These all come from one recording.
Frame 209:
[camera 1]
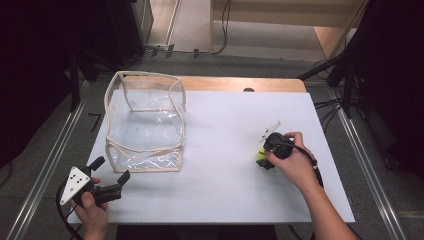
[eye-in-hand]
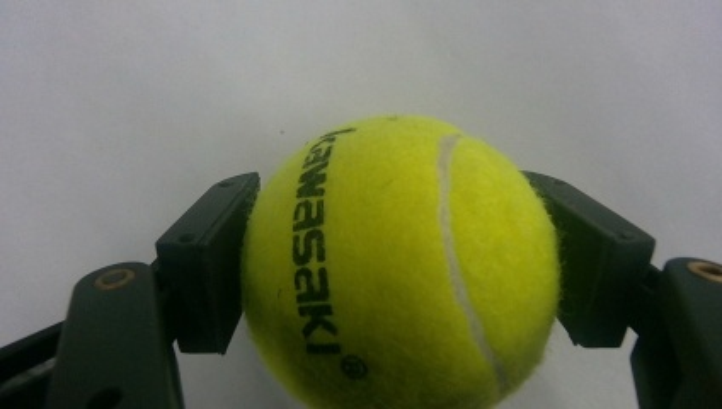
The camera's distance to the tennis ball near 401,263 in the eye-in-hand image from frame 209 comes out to 0.060 m.
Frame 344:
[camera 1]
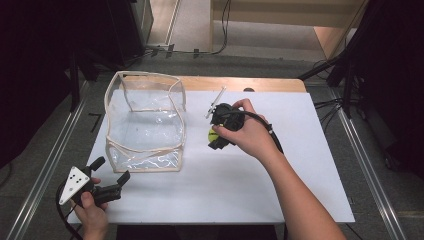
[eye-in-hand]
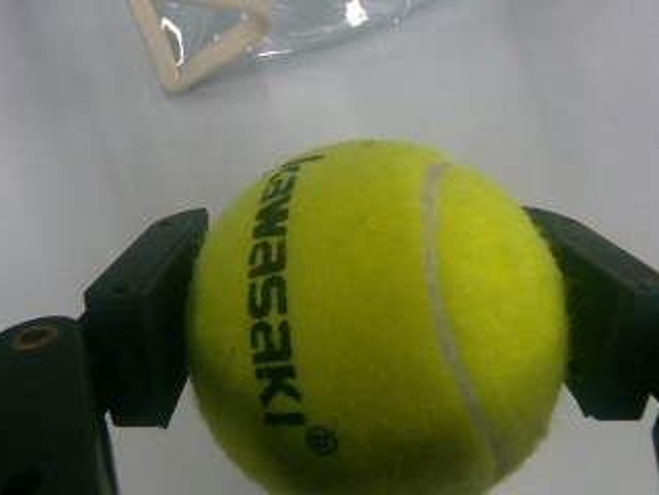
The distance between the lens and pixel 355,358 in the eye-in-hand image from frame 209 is 0.062 m.
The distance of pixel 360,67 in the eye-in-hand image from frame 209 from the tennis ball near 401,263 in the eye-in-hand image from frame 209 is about 0.079 m.
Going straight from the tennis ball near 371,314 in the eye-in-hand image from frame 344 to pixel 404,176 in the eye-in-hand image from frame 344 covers 0.023 m.
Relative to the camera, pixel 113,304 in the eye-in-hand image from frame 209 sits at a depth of 0.062 m.
